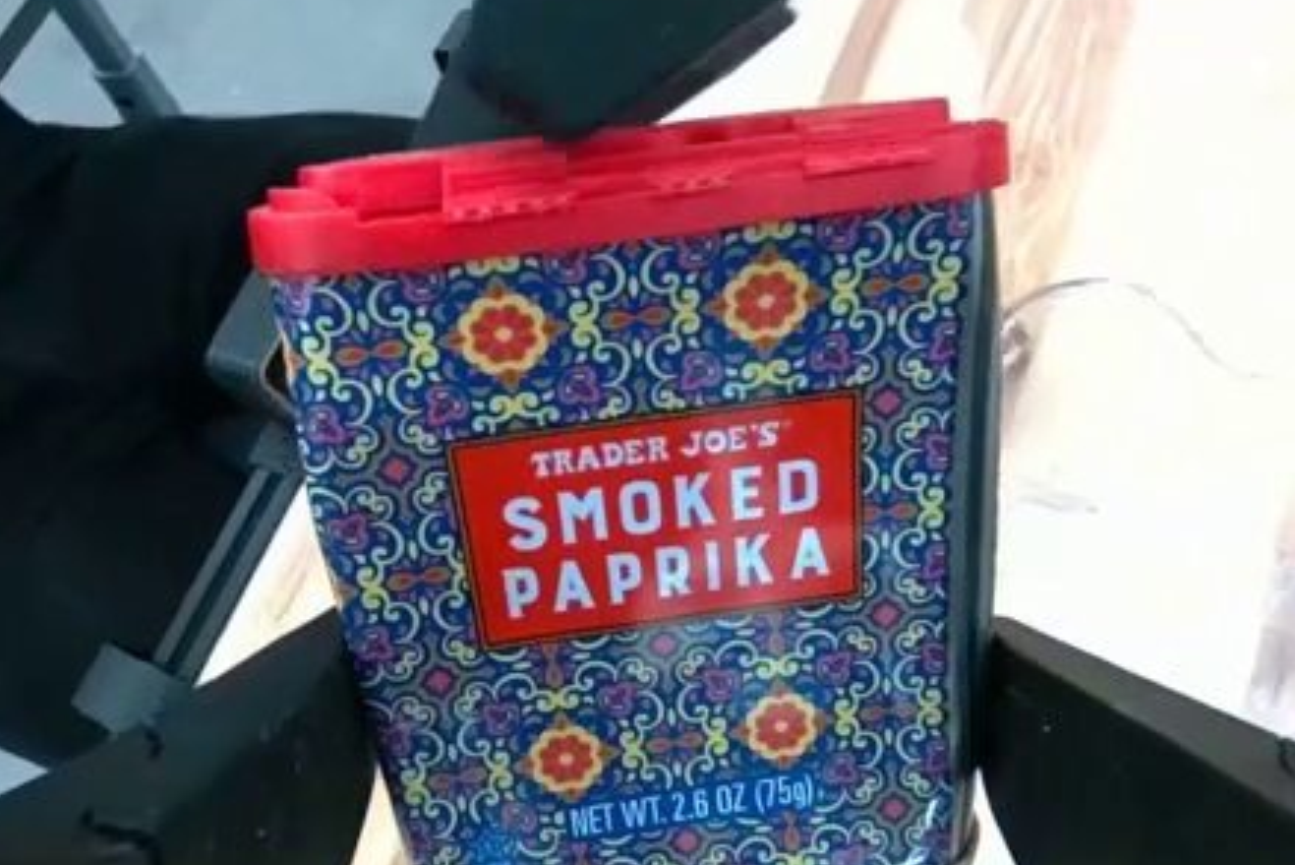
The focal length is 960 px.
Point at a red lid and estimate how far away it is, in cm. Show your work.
Position in the image: (423, 208)
Opposite edges: (253, 228), (1003, 141)
Apparent span = √((1003 − 253)² + (228 − 141)²) = 755 px
True span ≈ 6.1 cm
Depth = focal length × true span / apparent span = 960 × 6.1 / 755 = 7.8 cm
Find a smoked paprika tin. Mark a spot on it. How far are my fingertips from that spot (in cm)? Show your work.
Where the fingertips would meet: at (683, 650), depth ≈ 10.9 cm
Smoked paprika tin: at (638, 335), depth ≈ 7.9 cm
Ahead = object depth − fingertip depth = 7.9 − 10.9 = -3.0 cm
Right of the fingertips ≈ -0.7 cm
Down from the fingertips ≈ -3.1 cm
Straight-line distance = √(ahead² + right² + down²) = √((-3.0)² + (-0.7)² + (-3.1)²) = 4.4 cm
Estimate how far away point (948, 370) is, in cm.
8.3
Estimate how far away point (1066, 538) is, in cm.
31.2
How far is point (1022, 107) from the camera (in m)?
0.370
